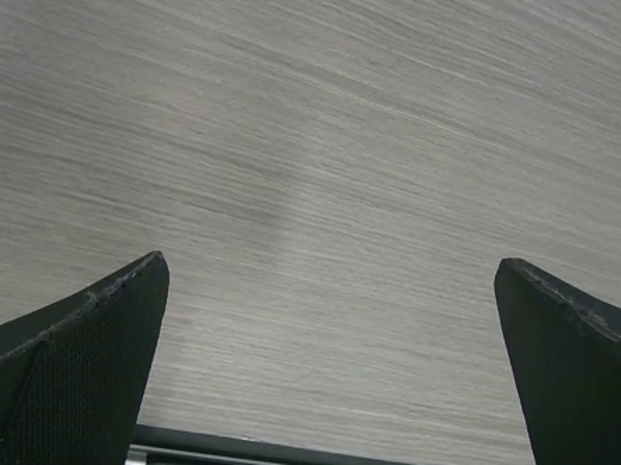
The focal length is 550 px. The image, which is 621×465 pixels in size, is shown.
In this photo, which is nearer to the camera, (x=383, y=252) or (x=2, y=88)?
(x=2, y=88)

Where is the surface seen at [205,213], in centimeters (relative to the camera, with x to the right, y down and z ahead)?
(-6.1, -1.1, 32.5)

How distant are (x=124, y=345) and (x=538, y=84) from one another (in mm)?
344

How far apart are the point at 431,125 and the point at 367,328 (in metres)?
0.14

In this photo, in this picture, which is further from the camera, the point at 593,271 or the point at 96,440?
the point at 593,271

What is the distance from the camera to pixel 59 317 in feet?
0.34

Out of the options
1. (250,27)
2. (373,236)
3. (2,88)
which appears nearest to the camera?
(2,88)

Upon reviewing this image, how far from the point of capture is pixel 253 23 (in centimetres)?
32.0

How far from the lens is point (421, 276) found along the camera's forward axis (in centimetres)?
36.3

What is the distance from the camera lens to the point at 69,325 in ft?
0.32

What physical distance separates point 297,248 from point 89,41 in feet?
0.54

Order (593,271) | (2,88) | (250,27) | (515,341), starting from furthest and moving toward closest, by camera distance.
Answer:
(593,271)
(250,27)
(2,88)
(515,341)

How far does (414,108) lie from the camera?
1.148 feet

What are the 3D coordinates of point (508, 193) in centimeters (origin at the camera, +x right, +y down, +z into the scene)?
(13.7, -2.7, 37.3)

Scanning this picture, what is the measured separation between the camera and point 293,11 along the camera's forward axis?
1.065 feet

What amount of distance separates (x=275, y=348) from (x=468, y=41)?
0.24 meters

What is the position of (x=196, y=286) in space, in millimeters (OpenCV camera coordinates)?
(-66, 31, 329)

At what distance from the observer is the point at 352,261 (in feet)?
1.15

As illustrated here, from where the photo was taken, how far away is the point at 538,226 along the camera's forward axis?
38.2 cm

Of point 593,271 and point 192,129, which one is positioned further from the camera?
point 593,271

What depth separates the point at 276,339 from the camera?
1.127ft

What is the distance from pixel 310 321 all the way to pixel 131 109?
16.3cm

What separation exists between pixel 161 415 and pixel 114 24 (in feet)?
0.73
